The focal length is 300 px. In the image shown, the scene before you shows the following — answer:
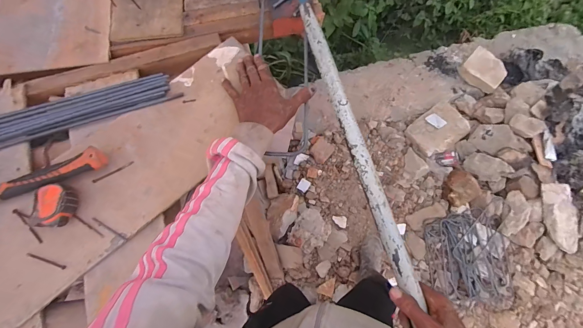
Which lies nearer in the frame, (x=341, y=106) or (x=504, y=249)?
(x=341, y=106)

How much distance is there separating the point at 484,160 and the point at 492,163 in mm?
36

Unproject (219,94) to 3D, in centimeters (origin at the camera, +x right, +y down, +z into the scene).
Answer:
(-13.8, -13.2, 56.9)

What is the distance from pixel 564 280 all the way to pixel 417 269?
2.203 feet

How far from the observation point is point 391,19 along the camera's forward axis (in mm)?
2101

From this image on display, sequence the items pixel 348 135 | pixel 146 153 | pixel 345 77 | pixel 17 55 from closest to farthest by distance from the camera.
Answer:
pixel 348 135
pixel 146 153
pixel 17 55
pixel 345 77

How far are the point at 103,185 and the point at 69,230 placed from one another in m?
0.088

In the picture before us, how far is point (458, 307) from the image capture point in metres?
1.343

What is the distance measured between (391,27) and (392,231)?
2084 mm

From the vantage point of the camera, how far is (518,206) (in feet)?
4.494

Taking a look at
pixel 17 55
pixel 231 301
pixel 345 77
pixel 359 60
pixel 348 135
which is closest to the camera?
pixel 348 135

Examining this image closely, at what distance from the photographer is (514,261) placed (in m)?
1.366

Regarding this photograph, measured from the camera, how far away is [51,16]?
626 mm

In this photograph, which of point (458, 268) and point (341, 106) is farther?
point (458, 268)

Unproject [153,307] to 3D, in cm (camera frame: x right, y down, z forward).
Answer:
(-14.4, 14.9, 30.9)

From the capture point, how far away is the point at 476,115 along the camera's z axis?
157.3cm

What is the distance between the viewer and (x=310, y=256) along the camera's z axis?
56.10 inches

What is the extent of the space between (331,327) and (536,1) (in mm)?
2380

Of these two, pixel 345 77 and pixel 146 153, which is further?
pixel 345 77

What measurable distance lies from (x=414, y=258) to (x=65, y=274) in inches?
52.44

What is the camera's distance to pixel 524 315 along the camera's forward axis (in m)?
1.321

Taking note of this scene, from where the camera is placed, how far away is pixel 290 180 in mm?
1496

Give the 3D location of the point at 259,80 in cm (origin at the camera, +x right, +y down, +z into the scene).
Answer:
(-5.8, -15.1, 53.6)
